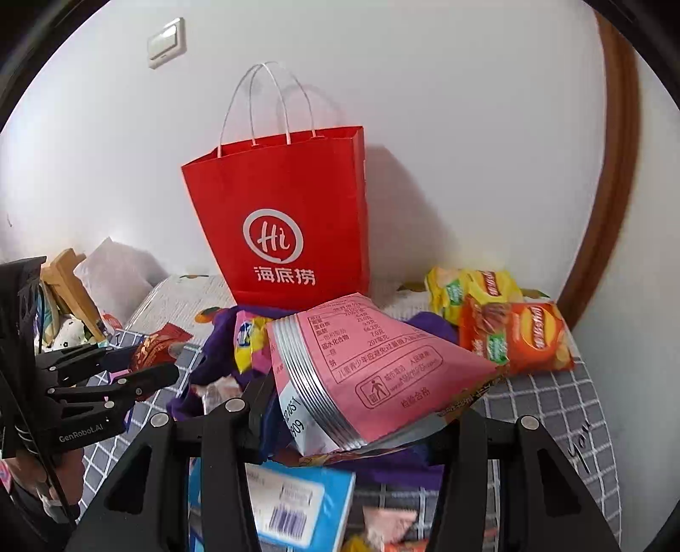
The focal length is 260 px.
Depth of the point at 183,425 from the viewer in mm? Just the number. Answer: 66
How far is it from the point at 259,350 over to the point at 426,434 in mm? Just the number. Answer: 280
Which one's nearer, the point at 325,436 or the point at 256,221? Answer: point at 325,436
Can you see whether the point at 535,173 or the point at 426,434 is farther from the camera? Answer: point at 535,173
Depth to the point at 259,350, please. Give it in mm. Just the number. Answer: 310
